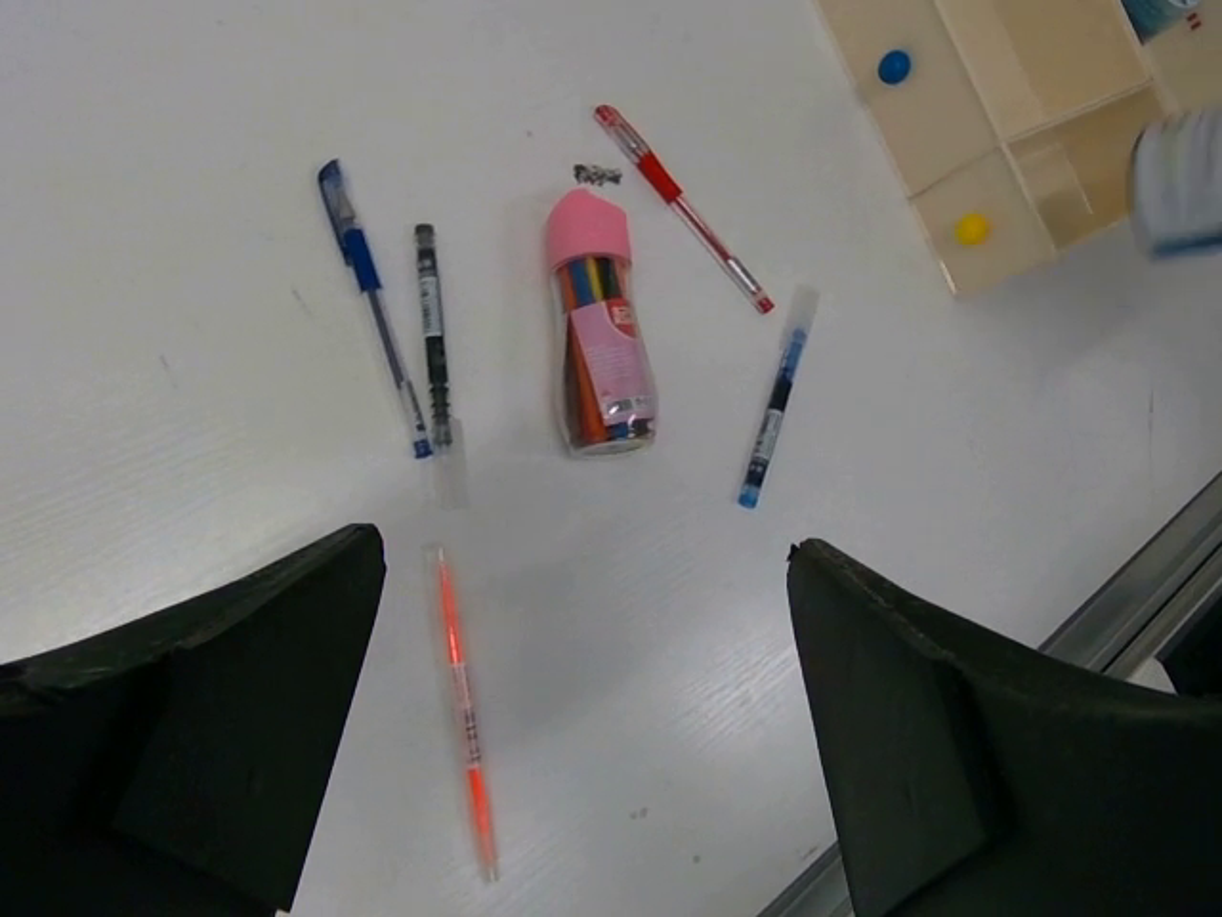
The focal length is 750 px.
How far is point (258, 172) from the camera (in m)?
0.349
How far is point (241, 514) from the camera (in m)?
0.325
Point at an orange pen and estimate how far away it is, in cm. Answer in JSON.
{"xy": [455, 654], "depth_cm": 34.7}
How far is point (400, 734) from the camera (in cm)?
33.6
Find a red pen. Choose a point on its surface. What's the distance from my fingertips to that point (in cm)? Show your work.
Where the fingertips would meet: at (580, 549), depth ≈ 14.9 cm
Red pen: at (631, 142), depth ≈ 41.9 cm
Forward = object depth − fingertip depth = 41.9 − 14.9 = 27.0 cm
Right of the fingertips ≈ 1.7 cm
Down from the fingertips ≈ -19.8 cm
Total distance = √(forward² + right² + down²) = √(27.0² + 1.7² + (-19.8)²) = 33.5 cm
